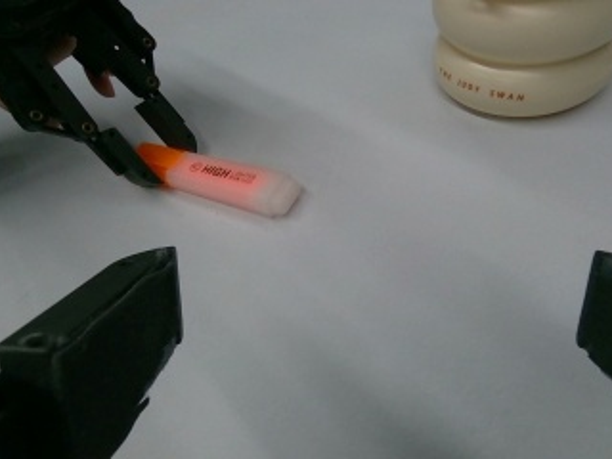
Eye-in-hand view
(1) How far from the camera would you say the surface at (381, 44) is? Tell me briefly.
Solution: Looks like 30.9cm.
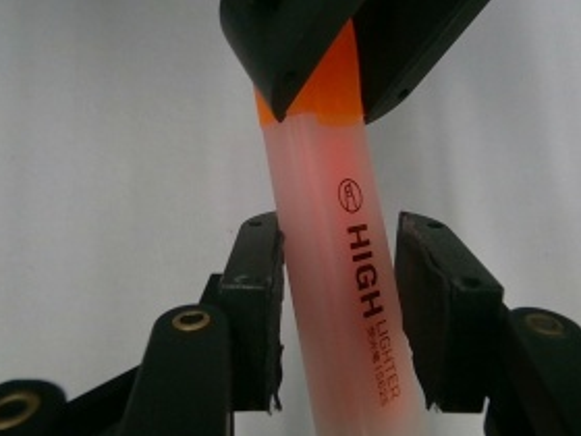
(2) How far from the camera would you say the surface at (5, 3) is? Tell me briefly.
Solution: Looks like 16.0cm.
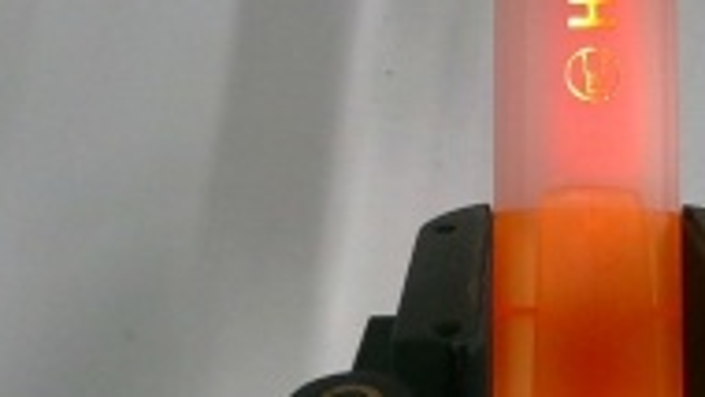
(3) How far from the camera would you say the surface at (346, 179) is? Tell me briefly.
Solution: Looks like 17.4cm.
